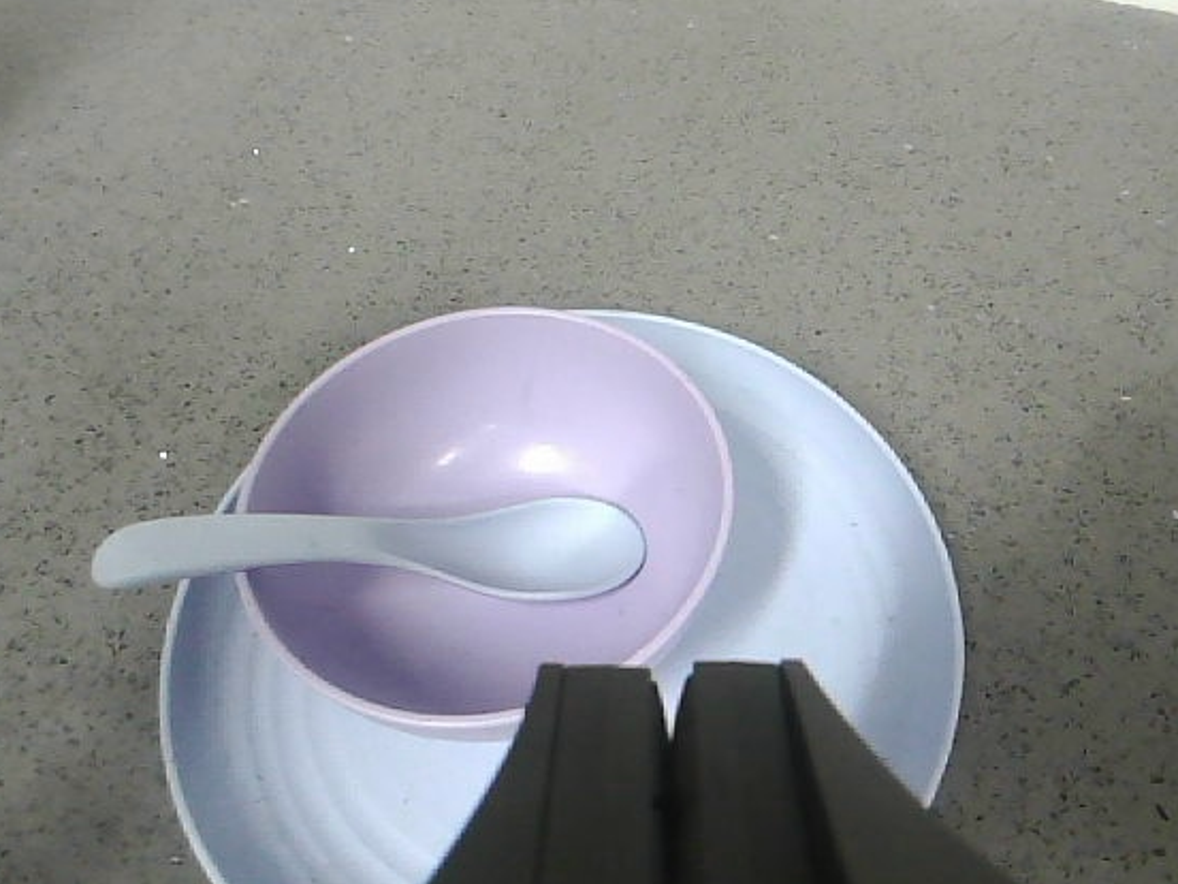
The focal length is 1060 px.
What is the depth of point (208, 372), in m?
0.393
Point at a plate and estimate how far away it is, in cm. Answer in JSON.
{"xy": [321, 814], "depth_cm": 28.7}
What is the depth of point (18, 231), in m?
0.436
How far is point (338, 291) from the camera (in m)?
0.416
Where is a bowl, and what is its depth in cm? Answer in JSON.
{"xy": [483, 408], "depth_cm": 34.2}
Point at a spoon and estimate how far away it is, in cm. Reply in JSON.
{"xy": [553, 547], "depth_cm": 33.6}
